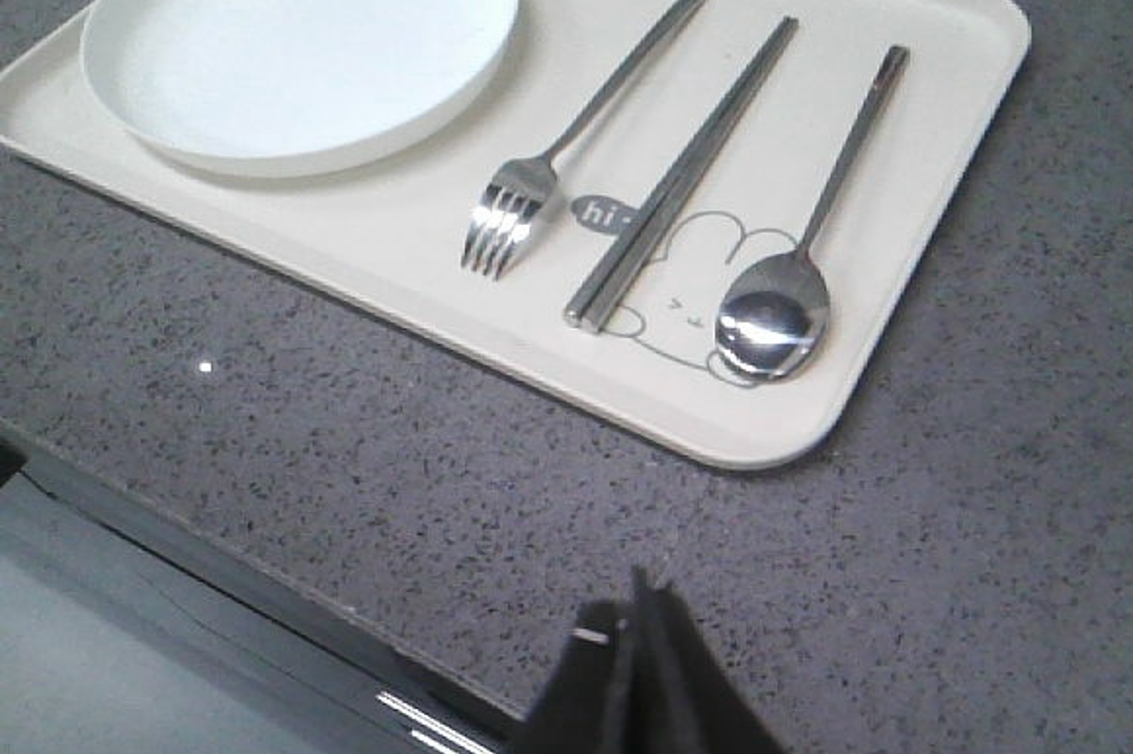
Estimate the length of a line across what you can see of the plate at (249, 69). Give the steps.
True size: about 17.1 cm
Edges: (83, 70), (493, 70)
Size in pixels = 493 - 83 = 410 px
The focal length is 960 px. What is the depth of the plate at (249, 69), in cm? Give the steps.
Depth = focal length * true size / size in pixels = 960 * 17.1 / 410 = 40.0 cm
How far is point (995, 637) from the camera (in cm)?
27.6
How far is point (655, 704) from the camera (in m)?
0.088
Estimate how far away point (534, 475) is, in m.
0.310
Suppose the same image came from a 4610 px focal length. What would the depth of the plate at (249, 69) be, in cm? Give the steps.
Depth = focal length * true size / size in pixels = 4610 * 17.1 / 410 = 192.3 cm
